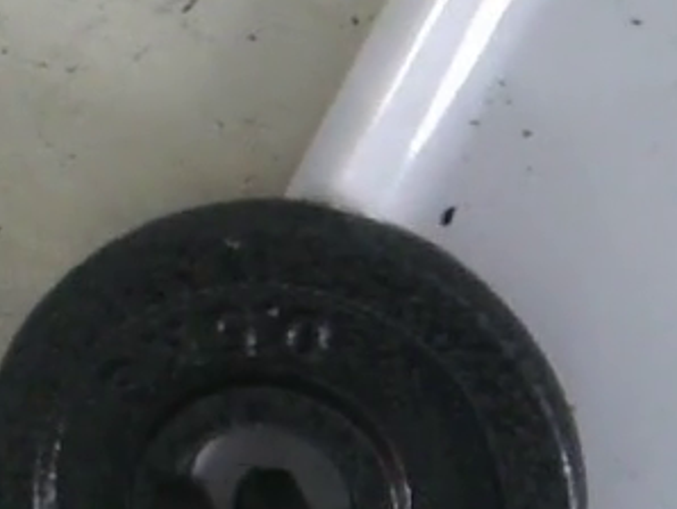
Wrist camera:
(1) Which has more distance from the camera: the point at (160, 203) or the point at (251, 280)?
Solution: The point at (160, 203)
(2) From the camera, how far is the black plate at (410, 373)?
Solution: 164 millimeters
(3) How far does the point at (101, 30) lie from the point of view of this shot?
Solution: 188 millimeters
